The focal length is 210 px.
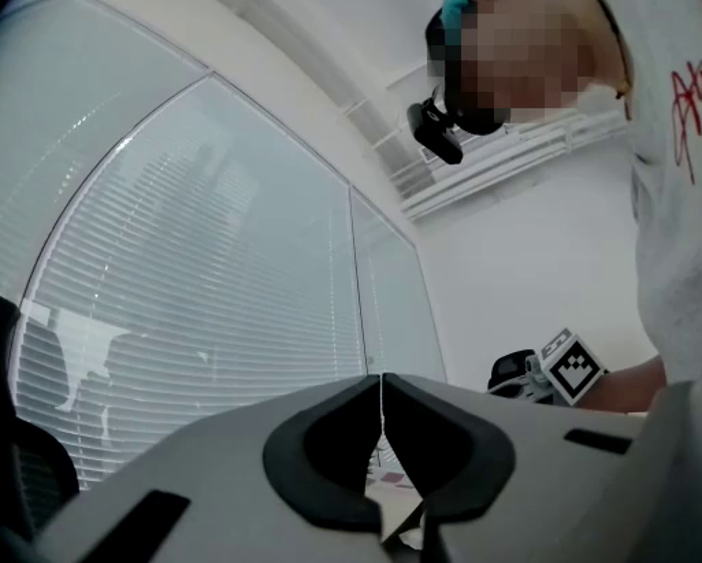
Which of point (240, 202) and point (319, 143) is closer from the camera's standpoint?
point (240, 202)

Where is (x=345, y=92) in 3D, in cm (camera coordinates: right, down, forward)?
(-11.9, -188.8, 164.3)

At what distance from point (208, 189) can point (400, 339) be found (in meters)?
1.195

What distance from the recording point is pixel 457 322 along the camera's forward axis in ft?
5.851

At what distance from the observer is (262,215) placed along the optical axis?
746mm

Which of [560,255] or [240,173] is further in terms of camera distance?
[560,255]

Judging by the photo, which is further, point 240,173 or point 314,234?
point 314,234

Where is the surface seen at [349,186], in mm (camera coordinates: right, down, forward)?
(-21, -671, 1391)

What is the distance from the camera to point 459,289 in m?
1.891

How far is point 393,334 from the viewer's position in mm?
1178

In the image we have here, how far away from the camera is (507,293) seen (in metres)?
1.579

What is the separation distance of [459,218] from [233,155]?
7.559 ft

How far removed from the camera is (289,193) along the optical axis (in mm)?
901

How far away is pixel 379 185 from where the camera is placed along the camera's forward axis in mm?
1907

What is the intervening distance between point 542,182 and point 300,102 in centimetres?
253.9

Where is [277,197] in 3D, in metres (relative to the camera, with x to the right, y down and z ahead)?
(-0.320, -0.352, 0.833)

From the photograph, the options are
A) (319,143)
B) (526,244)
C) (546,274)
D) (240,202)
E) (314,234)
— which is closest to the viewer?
(240,202)

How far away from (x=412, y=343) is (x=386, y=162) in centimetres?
222.4

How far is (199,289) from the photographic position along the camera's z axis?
0.503m

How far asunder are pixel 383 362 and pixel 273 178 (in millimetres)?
1024

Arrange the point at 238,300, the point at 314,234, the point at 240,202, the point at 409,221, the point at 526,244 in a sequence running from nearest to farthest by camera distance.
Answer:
the point at 238,300, the point at 240,202, the point at 314,234, the point at 526,244, the point at 409,221

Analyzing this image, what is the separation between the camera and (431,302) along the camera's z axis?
1.915 m

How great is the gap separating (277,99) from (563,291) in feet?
8.626
